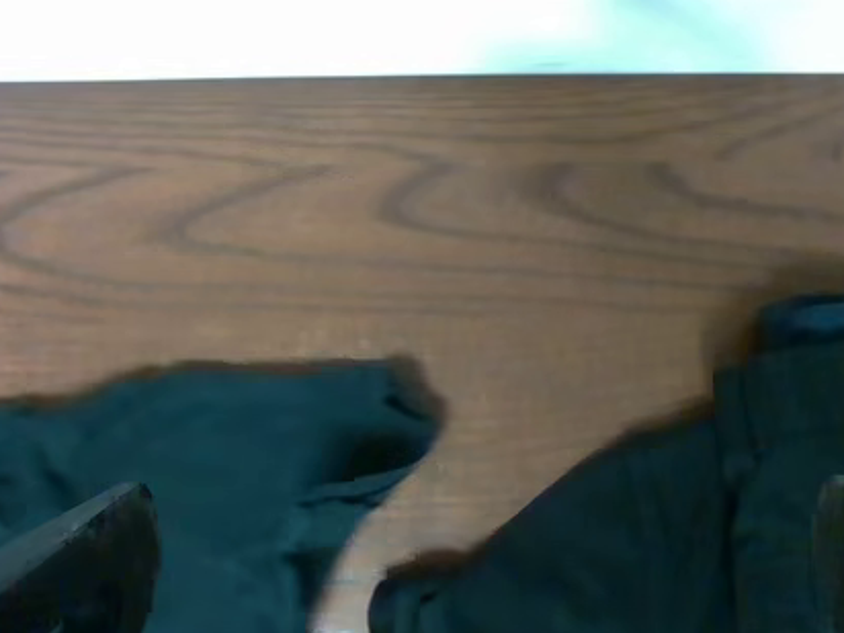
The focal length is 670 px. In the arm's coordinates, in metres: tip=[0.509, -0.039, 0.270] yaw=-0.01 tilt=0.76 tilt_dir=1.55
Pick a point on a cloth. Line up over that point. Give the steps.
Cloth: pixel (269, 455)
Going straight down, the gripper lands at: (474, 522)
Offset right in the picture ≈ -0.113 m
Offset up in the picture ≈ 0.033 m
Picture right, in the arm's axes = (cos(yaw), sin(yaw)) = (cos(-0.01), sin(-0.01)) = (1.000, -0.010)
Picture up, in the arm's axes = (-sin(yaw), cos(yaw)) = (0.010, 1.000)
Move = offset right × picture right + offset up × picture up = -0.113 × (1.000, -0.010) + 0.033 × (0.010, 1.000) = (-0.113, 0.034) m
Target = tip + move = (0.509, -0.039) + (-0.113, 0.034) = (0.396, -0.005) m
Distance to move = √((-0.113)² + 0.034²) = 0.118 m
Lined up already (within 0.02 m)? 0.118 ≥ 0.02, so no
